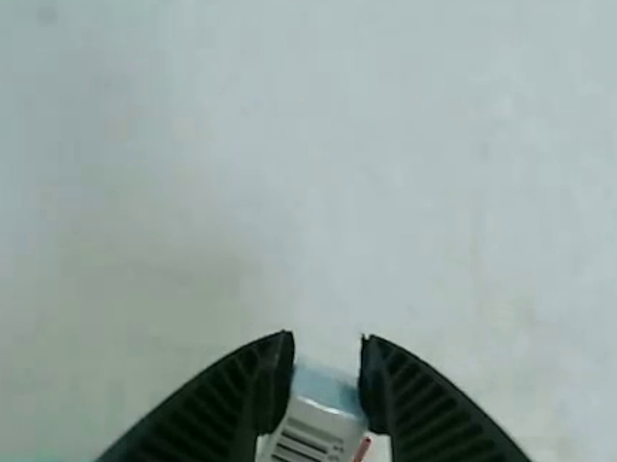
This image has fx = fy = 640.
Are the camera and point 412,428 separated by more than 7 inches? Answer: No.
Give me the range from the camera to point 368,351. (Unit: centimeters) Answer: 13.2 centimeters.
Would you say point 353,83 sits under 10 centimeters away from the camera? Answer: No.
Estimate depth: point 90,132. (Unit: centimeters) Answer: 23.6 centimeters.
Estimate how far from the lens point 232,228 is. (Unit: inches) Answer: 8.7 inches.
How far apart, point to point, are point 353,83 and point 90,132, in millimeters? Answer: 97 millimeters.
